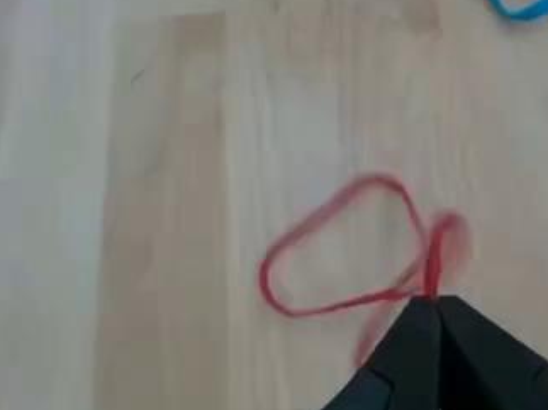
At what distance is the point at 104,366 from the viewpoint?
0.203 m

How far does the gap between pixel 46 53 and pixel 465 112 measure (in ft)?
0.595

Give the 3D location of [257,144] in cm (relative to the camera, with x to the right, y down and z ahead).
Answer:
(-0.5, -2.4, 22.3)

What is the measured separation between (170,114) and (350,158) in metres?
0.077

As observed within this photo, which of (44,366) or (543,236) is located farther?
(44,366)

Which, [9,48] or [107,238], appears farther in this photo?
[9,48]

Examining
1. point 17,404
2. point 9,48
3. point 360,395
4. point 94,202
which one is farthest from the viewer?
point 9,48

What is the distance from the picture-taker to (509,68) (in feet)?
0.694

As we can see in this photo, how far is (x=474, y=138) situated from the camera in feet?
0.670

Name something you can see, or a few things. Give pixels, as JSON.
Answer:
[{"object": "red rubber band", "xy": [341, 254]}]

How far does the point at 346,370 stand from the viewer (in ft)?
0.604

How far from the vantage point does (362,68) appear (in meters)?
0.226

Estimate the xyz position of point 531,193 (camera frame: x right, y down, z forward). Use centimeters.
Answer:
(9.6, -0.4, 19.1)

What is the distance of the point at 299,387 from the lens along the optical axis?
18.6 centimetres

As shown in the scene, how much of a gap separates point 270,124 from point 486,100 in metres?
0.087

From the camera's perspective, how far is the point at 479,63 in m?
0.215

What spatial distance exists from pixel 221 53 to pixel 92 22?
6.2 cm

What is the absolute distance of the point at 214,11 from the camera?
25.1 cm
